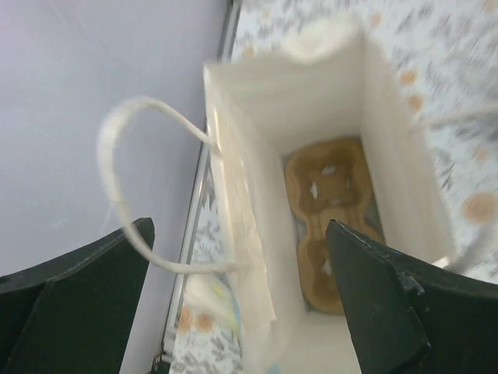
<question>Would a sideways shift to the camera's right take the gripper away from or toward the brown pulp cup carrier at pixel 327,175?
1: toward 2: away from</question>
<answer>1</answer>
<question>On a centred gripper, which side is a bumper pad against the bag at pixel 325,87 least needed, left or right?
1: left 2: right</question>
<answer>1</answer>
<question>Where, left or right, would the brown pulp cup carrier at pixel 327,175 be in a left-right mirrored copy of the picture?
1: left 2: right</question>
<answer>1</answer>
